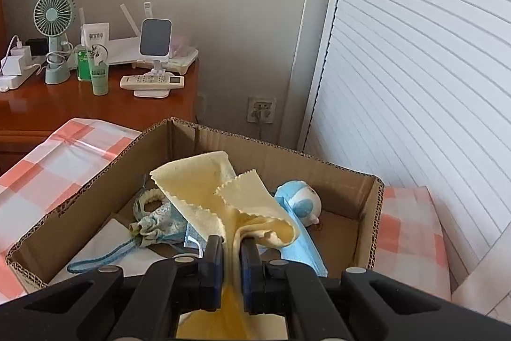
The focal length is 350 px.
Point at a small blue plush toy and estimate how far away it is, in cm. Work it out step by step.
Position in the image: (299, 194)
Endpoints: (284, 183), (318, 216)
Size in pixels = √((318 − 284)² + (216 − 183)²) = 47 px
Real size ≈ 4.8 cm
Distance = focal length × real size ÷ size in pixels = 350 × 4.8 ÷ 47 = 35.7 cm
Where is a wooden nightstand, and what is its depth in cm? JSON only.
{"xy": [22, 116], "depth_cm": 62.0}
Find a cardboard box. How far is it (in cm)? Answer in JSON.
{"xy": [351, 197], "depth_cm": 36.5}
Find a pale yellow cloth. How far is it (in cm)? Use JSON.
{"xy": [224, 203], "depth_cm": 14.5}
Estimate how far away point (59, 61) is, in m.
0.73
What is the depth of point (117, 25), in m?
0.87
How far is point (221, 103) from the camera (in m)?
1.05
